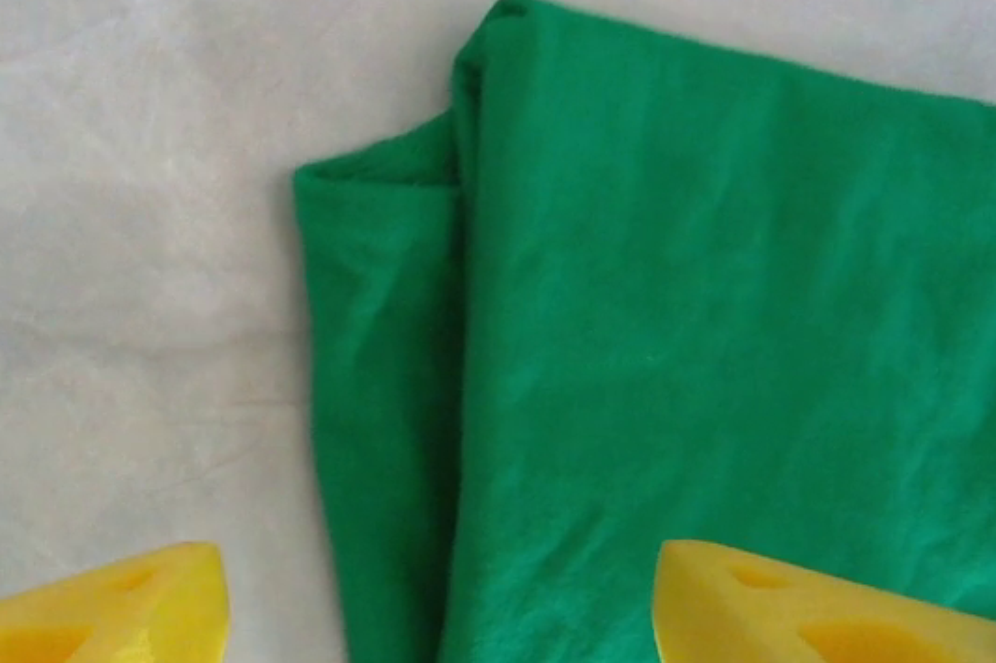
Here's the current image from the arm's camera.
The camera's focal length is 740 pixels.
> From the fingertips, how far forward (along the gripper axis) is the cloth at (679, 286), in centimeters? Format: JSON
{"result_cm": 9.2}
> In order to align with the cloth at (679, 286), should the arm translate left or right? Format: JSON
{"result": "right"}
